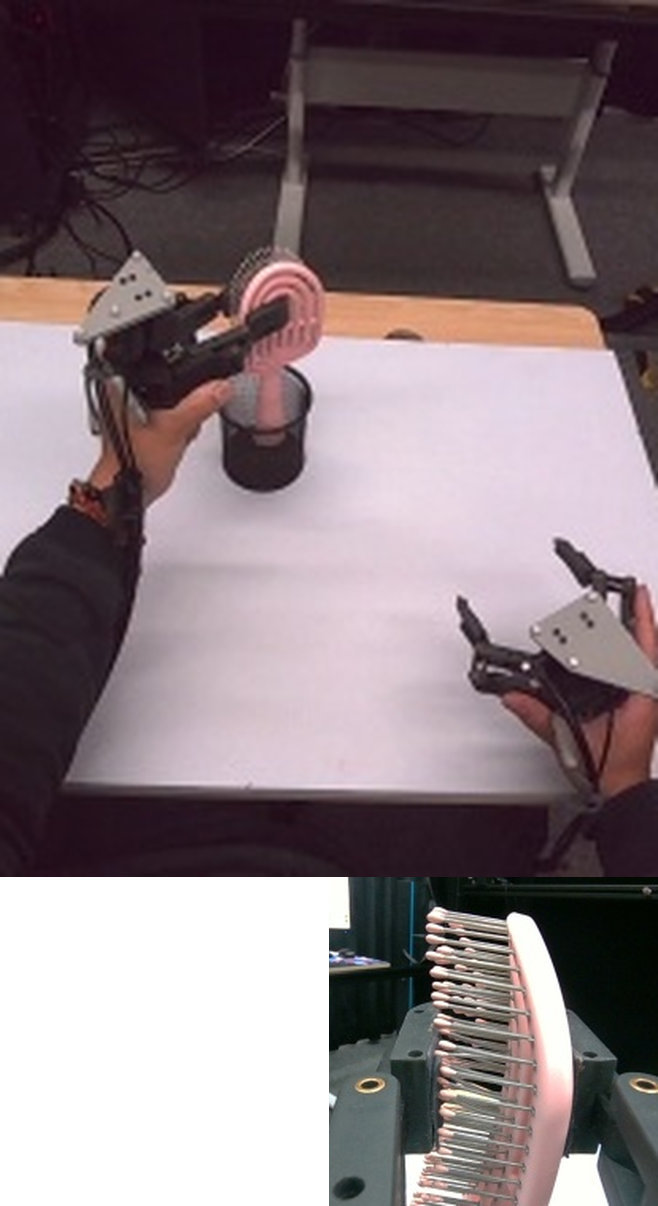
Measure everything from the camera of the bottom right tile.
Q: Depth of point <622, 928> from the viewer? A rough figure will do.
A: ~1.08 m
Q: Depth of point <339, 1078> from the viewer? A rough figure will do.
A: ~1.90 m
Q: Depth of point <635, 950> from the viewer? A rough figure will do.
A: ~1.08 m
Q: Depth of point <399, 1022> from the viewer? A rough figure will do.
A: ~2.51 m
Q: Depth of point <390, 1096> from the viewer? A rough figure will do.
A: ~0.07 m
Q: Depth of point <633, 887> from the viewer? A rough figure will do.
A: ~0.99 m
